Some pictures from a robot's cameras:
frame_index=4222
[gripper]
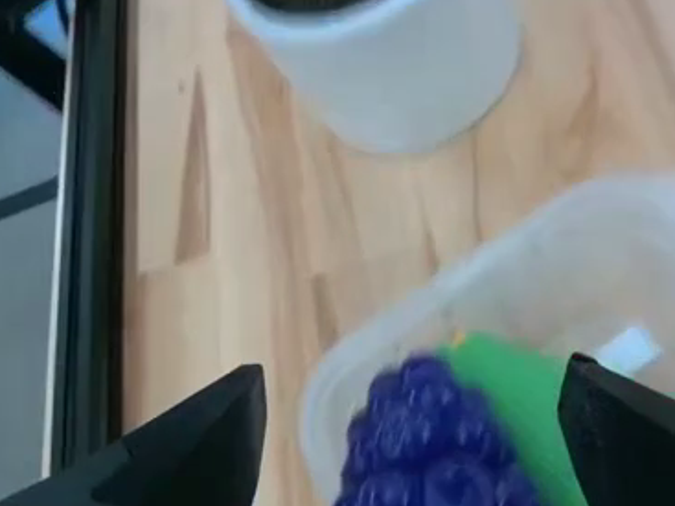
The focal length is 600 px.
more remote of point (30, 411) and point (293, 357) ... point (30, 411)
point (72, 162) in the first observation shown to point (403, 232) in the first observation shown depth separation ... 62 mm
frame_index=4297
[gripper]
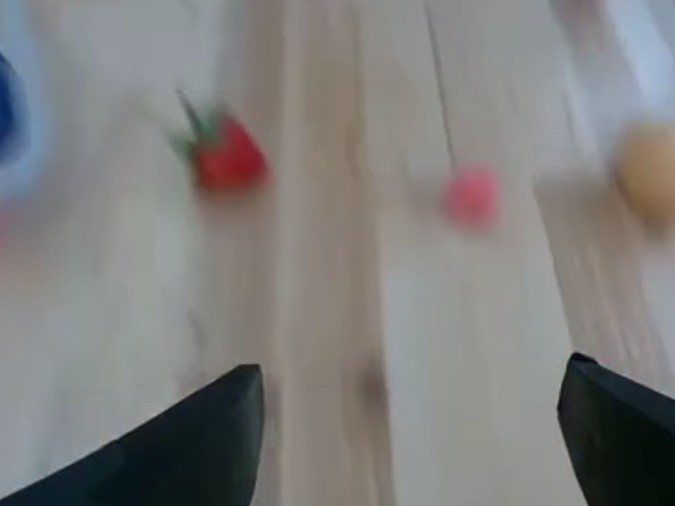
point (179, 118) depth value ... 310 mm
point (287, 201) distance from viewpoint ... 291 mm
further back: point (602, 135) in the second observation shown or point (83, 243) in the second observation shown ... point (602, 135) in the second observation shown
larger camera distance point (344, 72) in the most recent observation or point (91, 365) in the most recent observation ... point (344, 72) in the most recent observation
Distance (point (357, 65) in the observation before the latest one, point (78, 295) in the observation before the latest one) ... 161 mm
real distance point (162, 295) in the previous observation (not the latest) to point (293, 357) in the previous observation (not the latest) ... 74 mm
